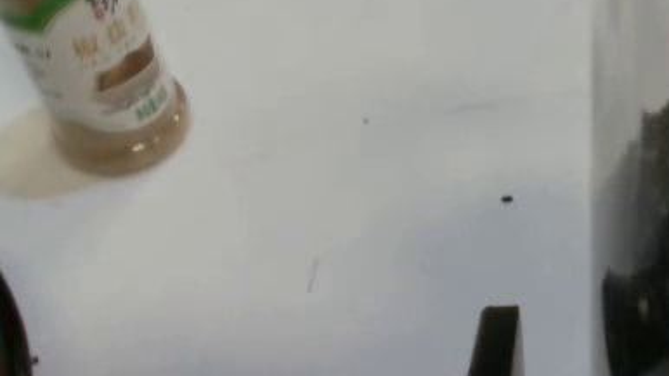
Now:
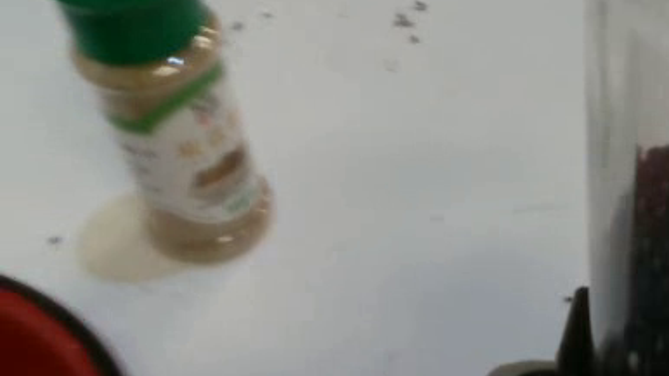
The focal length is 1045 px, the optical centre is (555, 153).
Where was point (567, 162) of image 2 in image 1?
[507, 63]
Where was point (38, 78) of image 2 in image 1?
out of view
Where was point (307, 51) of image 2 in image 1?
out of view
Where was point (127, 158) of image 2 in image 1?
[24, 61]
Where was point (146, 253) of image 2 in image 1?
[55, 167]
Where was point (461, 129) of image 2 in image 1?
[395, 31]
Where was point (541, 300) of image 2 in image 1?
[480, 206]
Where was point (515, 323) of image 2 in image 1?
[452, 229]
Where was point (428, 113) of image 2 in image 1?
[360, 15]
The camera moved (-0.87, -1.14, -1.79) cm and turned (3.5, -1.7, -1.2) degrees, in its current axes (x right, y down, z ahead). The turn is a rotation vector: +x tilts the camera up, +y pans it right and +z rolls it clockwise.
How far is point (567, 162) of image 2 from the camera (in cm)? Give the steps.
Match in image 1: (507, 63)
Lens distortion: small
Corrected for the turn = (507, 63) rotated by (-3.5, 1.7, 1.2) degrees = (539, 126)
Disparity in y = 126 − 162 = -36 px
Pixels from centre = 126 − 153 = -27 px
Depth = (focal length × move down − pixels from centre × move ahead) / disparity = (1045 × (-1.14) − (-27) × (-1.79)) / (-36) = (-1191.3 − 48.33) / (-36) = -1239.63 / (-36) = 34.4 cm
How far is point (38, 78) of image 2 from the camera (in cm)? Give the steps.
Match in image 1: out of view, so can't triangulate
Estimated depth ≈ 38.3 cm
